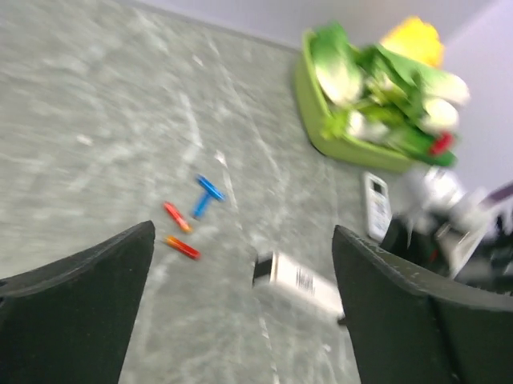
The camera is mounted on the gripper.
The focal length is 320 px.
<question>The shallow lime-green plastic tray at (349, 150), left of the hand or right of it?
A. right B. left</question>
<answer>A. right</answer>
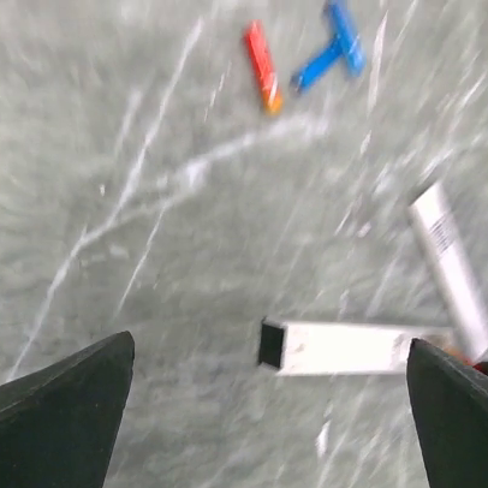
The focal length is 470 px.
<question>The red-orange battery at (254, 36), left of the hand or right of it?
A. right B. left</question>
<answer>B. left</answer>
